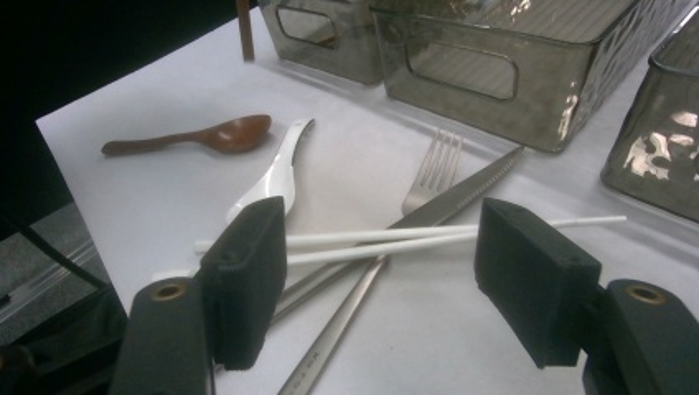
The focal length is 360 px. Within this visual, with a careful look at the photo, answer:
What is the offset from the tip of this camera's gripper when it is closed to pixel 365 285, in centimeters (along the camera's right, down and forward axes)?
(0.0, 4.1, 8.2)

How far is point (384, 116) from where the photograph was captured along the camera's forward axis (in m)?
0.297

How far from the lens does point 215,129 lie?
0.311 m

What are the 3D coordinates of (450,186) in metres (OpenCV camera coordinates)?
(0.066, -0.007, 0.233)

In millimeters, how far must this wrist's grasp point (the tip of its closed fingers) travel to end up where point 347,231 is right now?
117

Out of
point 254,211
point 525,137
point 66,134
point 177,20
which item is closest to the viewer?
point 254,211

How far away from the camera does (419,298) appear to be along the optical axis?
0.188m

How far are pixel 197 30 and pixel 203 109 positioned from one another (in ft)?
3.023

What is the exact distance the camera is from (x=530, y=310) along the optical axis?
0.077 meters

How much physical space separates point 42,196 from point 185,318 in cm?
154.9

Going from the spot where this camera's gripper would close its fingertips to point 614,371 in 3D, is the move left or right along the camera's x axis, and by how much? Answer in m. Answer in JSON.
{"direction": "right", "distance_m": 0.036}

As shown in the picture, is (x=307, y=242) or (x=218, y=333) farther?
(x=307, y=242)

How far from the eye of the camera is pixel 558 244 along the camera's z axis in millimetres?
74

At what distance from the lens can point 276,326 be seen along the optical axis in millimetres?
194

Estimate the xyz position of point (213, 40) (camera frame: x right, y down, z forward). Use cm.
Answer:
(-18.3, -21.3, 48.2)

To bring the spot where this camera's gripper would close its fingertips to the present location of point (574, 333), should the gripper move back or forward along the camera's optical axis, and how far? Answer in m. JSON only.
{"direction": "back", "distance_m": 0.043}

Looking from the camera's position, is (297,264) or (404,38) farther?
(404,38)

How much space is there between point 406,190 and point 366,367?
0.115 meters

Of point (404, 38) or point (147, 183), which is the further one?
point (147, 183)

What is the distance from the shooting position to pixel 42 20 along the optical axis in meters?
0.928

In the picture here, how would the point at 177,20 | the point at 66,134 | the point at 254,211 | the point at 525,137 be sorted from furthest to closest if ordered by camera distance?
the point at 177,20, the point at 66,134, the point at 525,137, the point at 254,211

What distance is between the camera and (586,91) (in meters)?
0.205

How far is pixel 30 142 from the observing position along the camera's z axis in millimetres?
1101

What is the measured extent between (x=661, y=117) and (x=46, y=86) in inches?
53.48

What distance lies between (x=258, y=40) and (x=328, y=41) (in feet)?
0.552

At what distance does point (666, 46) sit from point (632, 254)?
0.099 meters

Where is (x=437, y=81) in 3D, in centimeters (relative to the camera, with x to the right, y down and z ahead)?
(6.4, -8.4, 25.7)
